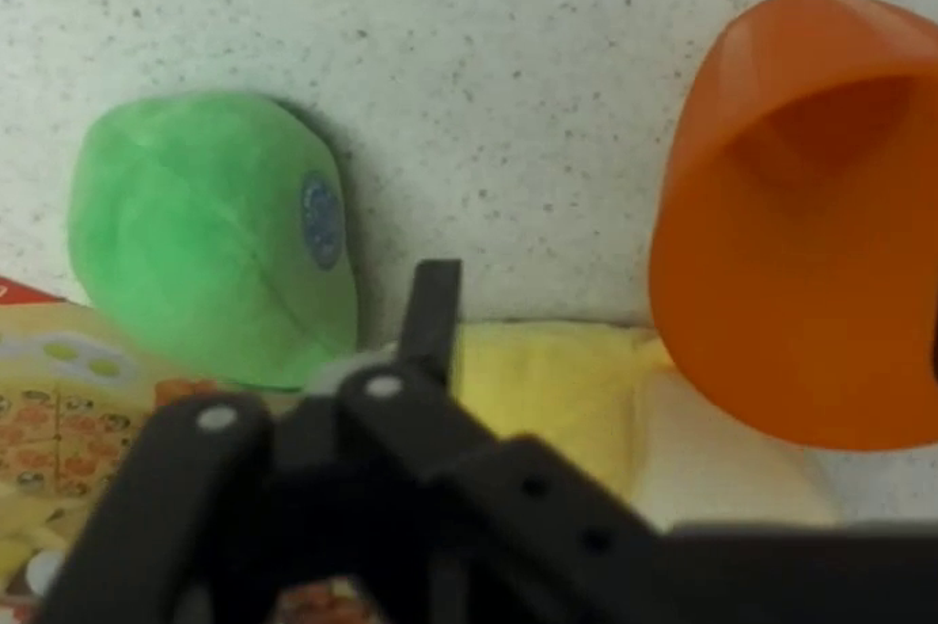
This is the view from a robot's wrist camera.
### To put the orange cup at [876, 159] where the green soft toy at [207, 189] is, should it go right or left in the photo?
Left.

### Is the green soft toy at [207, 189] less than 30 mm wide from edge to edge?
No.

